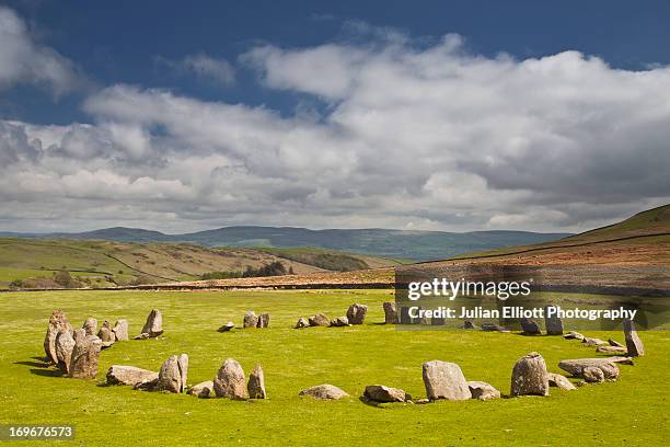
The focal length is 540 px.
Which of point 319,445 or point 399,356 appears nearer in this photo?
point 319,445

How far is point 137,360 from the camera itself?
38406 mm

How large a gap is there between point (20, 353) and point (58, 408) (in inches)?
713

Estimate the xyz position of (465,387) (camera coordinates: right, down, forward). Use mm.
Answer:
(6918, 8654, 28344)

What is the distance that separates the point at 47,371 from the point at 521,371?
29.5 m

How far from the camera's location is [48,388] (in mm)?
30547

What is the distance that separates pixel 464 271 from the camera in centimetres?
6912

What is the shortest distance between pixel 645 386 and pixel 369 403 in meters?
16.1

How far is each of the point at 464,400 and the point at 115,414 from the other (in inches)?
678

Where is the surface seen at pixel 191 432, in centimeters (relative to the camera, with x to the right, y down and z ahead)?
(-598, 866, 2225)

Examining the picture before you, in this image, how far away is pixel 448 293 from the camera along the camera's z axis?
2621 inches

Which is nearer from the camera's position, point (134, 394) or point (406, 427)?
point (406, 427)

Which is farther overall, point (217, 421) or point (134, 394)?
point (134, 394)

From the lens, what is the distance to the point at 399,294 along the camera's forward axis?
74.7m

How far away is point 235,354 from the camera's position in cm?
3994

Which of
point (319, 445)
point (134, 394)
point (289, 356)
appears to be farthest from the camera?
point (289, 356)

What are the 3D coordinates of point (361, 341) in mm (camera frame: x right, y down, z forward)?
(2272, 9969, 45406)

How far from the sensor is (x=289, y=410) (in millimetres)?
26047

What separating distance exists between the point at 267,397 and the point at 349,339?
18.2m

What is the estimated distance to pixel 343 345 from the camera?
43656mm

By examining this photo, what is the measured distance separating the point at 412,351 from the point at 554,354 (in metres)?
10.8

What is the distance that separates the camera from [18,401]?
1081 inches

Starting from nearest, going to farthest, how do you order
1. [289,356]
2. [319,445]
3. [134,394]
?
[319,445] → [134,394] → [289,356]
